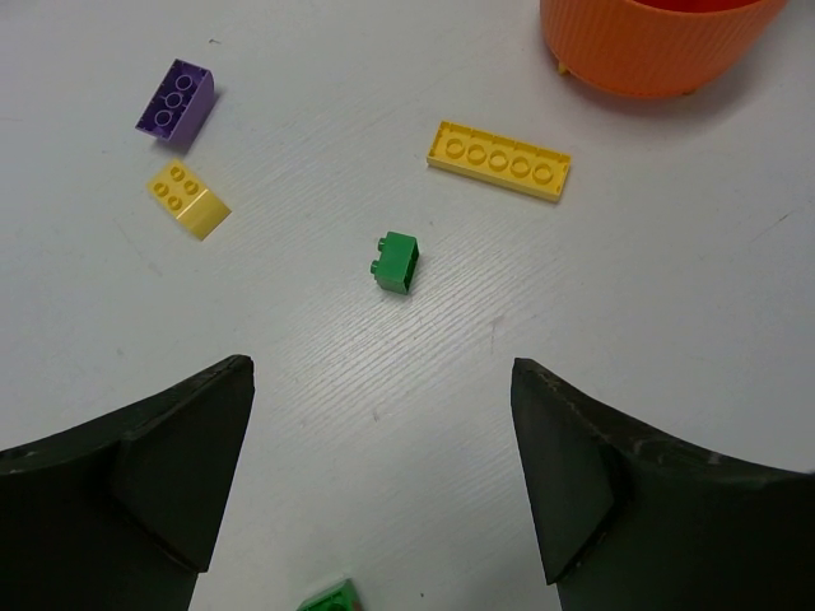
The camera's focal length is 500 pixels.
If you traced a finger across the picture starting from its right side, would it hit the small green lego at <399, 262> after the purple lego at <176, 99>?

No.

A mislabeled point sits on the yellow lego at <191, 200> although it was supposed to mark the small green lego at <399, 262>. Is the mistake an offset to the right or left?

Left.

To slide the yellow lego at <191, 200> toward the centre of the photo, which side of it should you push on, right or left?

Left.

